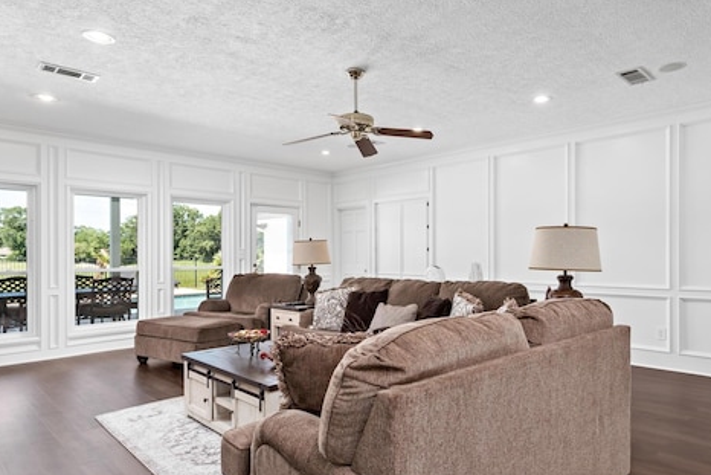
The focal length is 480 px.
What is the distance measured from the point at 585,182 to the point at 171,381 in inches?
189

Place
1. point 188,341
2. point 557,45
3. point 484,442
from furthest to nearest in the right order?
point 188,341
point 557,45
point 484,442

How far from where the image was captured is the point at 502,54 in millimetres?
3437

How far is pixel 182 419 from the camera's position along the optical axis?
3528 mm

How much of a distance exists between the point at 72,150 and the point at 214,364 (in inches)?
161

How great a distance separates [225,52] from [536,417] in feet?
10.3

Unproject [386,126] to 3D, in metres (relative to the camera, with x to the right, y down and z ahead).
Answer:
(0.37, -1.26, 5.53)

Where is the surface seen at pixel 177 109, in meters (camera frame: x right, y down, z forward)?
(-1.71, -1.24, 4.96)

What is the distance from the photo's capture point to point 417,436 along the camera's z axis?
1.28 meters

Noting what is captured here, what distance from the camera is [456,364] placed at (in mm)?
1495

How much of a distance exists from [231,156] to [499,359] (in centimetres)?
636

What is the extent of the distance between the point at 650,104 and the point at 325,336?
14.1ft

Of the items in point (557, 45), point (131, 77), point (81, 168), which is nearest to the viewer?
point (557, 45)

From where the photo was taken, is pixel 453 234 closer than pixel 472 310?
No

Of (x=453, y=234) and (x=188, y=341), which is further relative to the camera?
(x=453, y=234)

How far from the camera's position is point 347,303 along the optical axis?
4.83 meters

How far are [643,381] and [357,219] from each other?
5235mm

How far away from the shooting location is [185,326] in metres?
5.14

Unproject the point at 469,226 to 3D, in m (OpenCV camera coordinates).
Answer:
(1.58, -0.14, 6.52)

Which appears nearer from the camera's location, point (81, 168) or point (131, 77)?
point (131, 77)

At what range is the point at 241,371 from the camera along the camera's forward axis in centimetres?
310

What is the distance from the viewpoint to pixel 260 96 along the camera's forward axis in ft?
15.0

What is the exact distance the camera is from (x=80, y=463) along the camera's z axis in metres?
2.86
